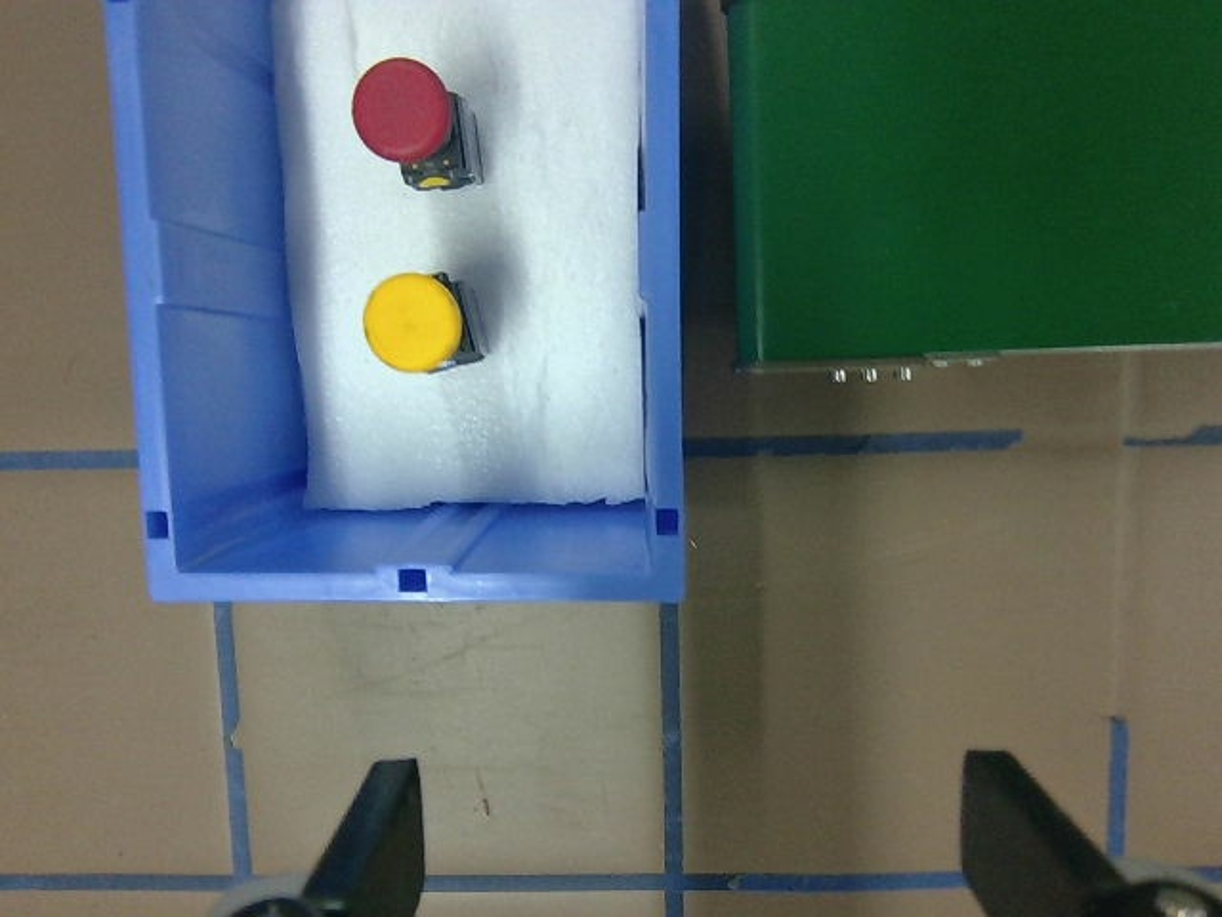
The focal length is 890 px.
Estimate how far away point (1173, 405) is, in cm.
45.4
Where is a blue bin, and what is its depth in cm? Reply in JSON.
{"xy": [231, 533], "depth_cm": 37.2}
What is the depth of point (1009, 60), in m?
0.369
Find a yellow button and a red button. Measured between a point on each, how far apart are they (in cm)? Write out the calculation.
Yellow button: at (413, 319), depth ≈ 34.8 cm
Red button: at (401, 100), depth ≈ 33.7 cm
Difference across the image ≈ 8.2 cm
Depth difference = 34.8 − 33.7 = 1.1 cm
Distance = √(difference across the image² + depth difference²) = √(8.2² + 1.1²) = 8.3 cm
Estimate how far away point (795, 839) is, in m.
0.486
